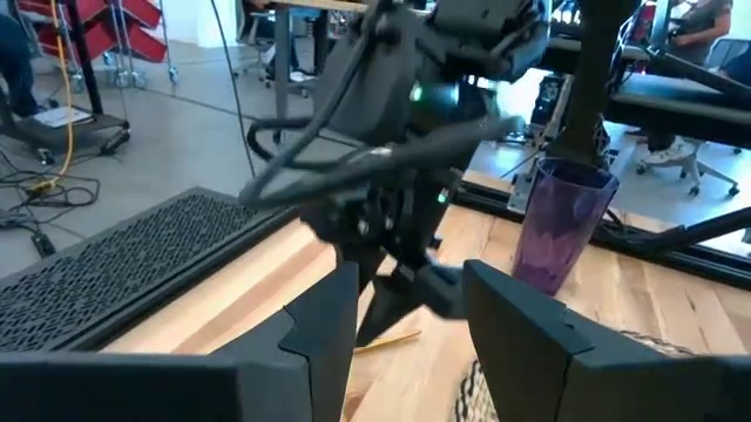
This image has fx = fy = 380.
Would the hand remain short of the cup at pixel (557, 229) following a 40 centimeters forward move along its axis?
No

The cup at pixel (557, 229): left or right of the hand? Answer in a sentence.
The side of the gripper that the cup at pixel (557, 229) is on is the right.

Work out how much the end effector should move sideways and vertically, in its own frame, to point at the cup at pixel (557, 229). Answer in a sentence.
The gripper should go 19.0 centimeters to the right and 10.5 centimeters down.

